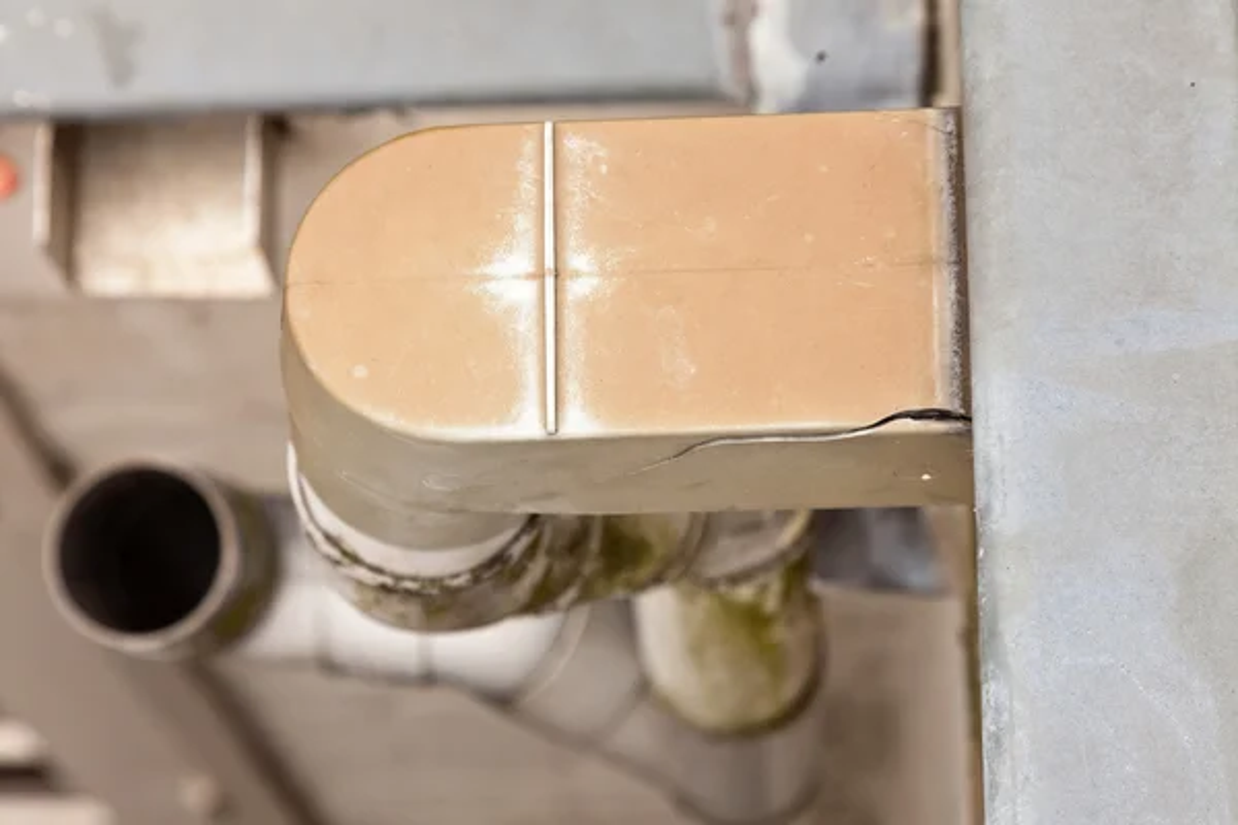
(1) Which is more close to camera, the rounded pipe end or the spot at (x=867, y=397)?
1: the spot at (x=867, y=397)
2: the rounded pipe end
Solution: 1: the spot at (x=867, y=397)
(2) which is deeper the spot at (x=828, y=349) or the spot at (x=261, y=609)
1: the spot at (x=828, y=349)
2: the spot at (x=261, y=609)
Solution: 2: the spot at (x=261, y=609)
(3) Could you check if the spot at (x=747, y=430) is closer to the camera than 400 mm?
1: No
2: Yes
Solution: 1: No
